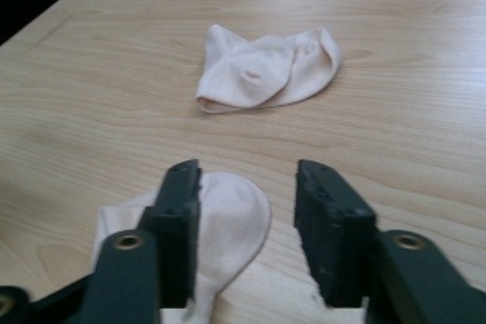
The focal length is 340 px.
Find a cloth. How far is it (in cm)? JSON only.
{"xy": [266, 73], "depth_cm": 23.6}
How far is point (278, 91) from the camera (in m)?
0.237
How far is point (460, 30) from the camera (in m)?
0.235
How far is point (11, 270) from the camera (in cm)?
21.0
